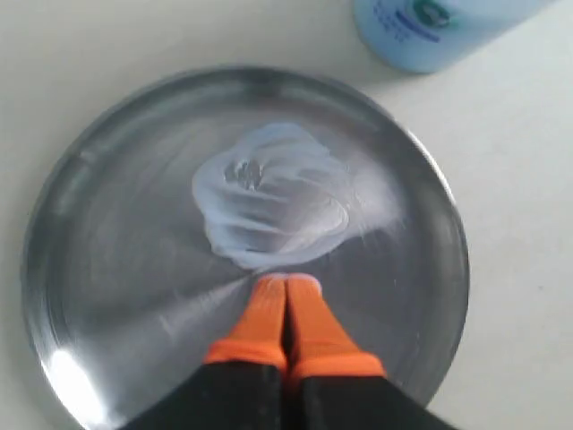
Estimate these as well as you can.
Query: Estimate how far from the lens the point at (85, 201) is. Report lengths in centimeters. Tell me briefly.
Result: I'd say 26.4 centimetres.
Query: What distance separates the point at (61, 53) from the camera (centimeters)? Tell me briefly.
Result: Somewhere near 26.8 centimetres.
Query: Is the point at (226, 258) set back farther from the camera than the point at (379, 408)? Reply YES or NO.
Result: YES
Query: What's the camera's distance to the point at (508, 212) (centimeters)? Tell me briefly.
Result: 28.4 centimetres.
Query: What distance separates the point at (508, 163) from the camera (centimeters)? Tell me briefly.
Result: I'd estimate 28.4 centimetres.
Query: How far is the point at (568, 73) from where the picture was taken (centimeters)? Tell me briefly.
Result: Around 28.6 centimetres.
Query: How far does the point at (61, 53) sit from the point at (508, 212) (centimeters)? Tell me briefly.
Result: Straight line: 29.4 centimetres.
